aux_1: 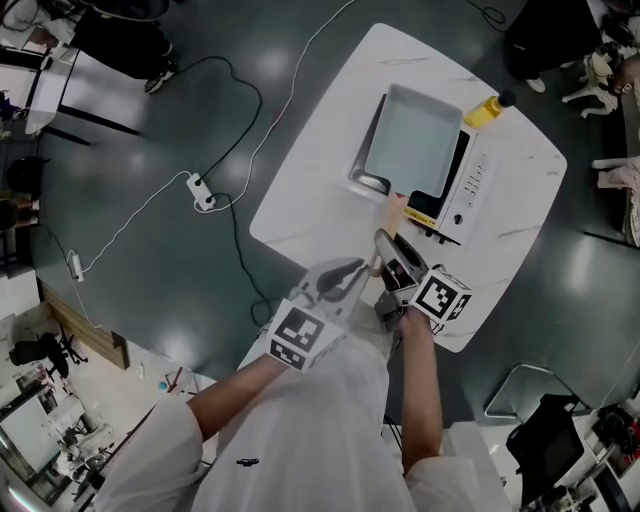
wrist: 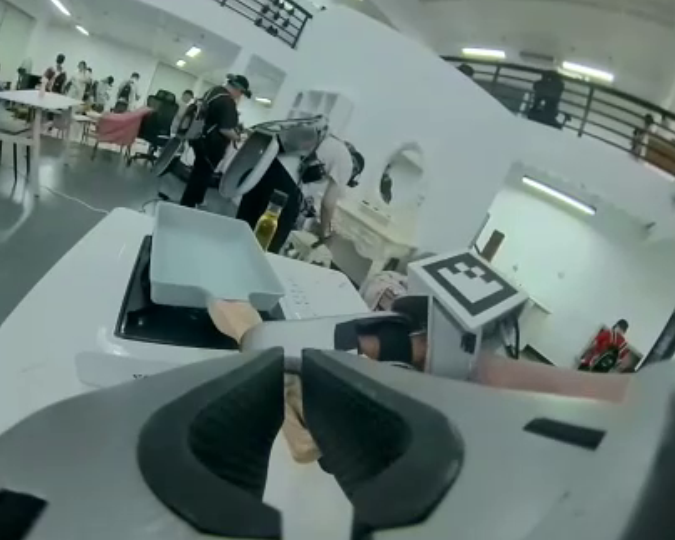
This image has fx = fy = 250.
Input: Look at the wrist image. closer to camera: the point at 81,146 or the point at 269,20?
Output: point at 81,146
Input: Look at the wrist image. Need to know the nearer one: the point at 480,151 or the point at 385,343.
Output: point at 385,343
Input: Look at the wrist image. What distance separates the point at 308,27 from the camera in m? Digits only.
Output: 3.1
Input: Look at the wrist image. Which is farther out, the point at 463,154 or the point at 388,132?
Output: point at 388,132
